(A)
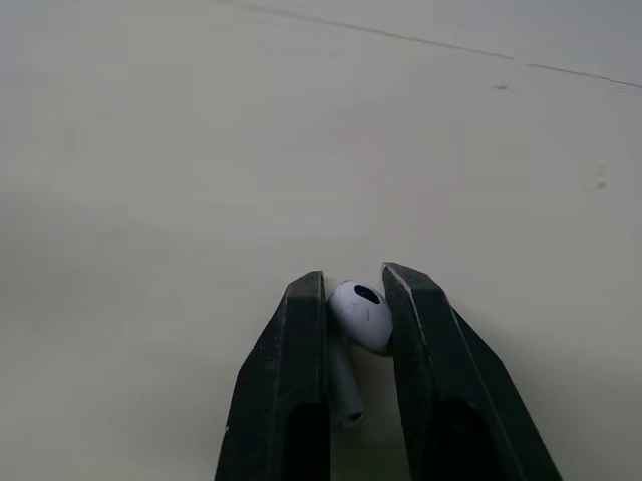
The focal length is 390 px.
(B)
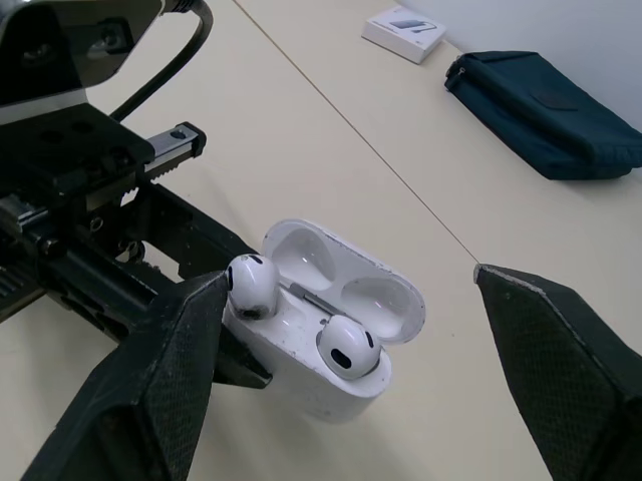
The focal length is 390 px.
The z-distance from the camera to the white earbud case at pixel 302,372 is 10 cm.
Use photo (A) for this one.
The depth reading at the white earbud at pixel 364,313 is 8 cm.
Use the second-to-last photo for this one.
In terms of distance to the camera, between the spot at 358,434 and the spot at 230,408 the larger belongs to the spot at 358,434.
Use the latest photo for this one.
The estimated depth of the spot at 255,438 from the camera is 18 cm.
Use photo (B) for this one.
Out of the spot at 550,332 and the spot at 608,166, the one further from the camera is the spot at 608,166.
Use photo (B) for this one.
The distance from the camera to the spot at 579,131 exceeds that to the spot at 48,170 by 33 cm.
